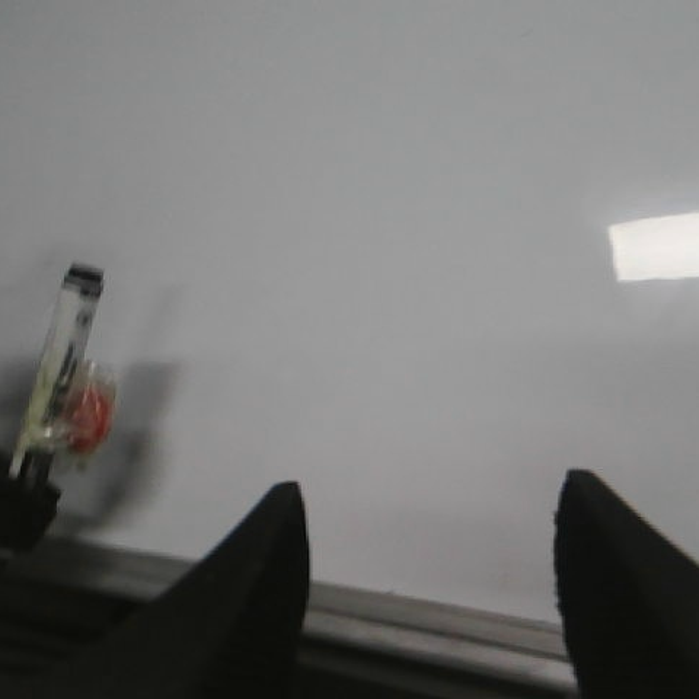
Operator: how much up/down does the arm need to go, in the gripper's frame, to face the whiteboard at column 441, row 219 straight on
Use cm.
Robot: 1.0 cm up.
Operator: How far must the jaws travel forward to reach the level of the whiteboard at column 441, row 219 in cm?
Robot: About 20.6 cm.
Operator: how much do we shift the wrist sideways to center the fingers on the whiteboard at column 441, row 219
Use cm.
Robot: 0.6 cm right.
